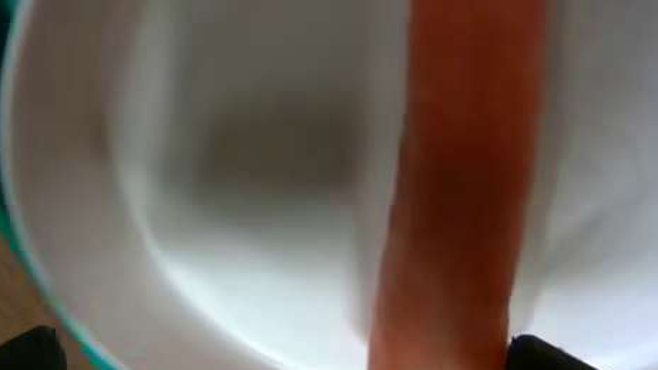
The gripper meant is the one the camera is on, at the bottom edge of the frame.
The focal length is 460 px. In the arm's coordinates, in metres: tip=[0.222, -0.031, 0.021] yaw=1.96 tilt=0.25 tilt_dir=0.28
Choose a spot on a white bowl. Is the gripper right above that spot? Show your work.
White bowl: at (202, 83)
Where the gripper would land: (284, 253)
Error right in the image ≈ -0.016 m
Error up in the image ≈ 0.045 m
Image right, in the arm's axes = (cos(yaw), sin(yaw)) = (cos(1.96), sin(1.96)) = (-0.379, 0.925)
Image up, in the arm's axes = (-sin(yaw), cos(yaw)) = (-0.925, -0.379)
Move = error right * image right + error up * image up = -0.016 * (-0.379, 0.925) + 0.045 * (-0.925, -0.379) = (-0.036, -0.032) m
Goal = tip + move = (0.222, -0.031) + (-0.036, -0.032) = (0.186, -0.063) m
Length of the move = sqrt((-0.036)^2 + (-0.032)^2) = 0.048 m
Lined up (within 0.02 m)? 0.048 >= 0.02, so no
